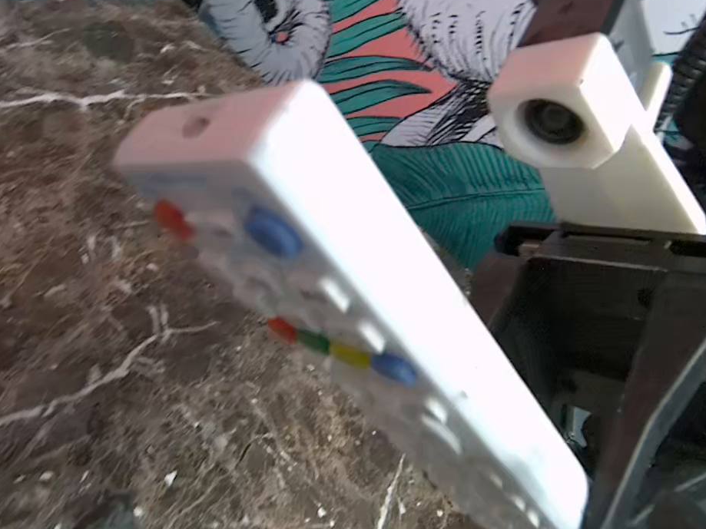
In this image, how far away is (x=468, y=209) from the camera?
76.4cm

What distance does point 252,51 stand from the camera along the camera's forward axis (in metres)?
0.818

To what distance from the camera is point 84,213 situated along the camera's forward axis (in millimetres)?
444

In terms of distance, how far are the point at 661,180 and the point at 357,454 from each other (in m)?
0.351

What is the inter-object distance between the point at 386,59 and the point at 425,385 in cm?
70.7

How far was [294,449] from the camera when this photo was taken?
41.9cm

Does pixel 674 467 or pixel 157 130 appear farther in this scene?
pixel 674 467

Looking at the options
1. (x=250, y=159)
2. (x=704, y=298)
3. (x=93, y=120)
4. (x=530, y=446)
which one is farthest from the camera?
(x=93, y=120)

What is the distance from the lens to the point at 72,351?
1.225 ft

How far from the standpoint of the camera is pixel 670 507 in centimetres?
8.8

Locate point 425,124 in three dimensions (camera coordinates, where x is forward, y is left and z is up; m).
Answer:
(0.741, -0.108, 0.194)

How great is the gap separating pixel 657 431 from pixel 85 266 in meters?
0.402

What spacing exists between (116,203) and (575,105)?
0.427 metres

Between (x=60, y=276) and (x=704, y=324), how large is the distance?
0.408 meters

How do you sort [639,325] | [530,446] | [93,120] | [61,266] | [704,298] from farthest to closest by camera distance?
[93,120] > [61,266] > [639,325] > [704,298] > [530,446]

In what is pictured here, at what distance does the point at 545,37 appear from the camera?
0.142 metres

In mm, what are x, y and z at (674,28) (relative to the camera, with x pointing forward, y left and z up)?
(565, -378, 261)

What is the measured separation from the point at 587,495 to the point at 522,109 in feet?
0.322

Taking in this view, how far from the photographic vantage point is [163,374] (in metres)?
0.399

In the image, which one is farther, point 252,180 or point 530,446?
point 530,446

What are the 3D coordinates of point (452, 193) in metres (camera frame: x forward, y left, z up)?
(0.764, -0.151, 0.103)

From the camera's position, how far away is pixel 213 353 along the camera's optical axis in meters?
0.432

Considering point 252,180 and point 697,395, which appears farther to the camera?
point 697,395
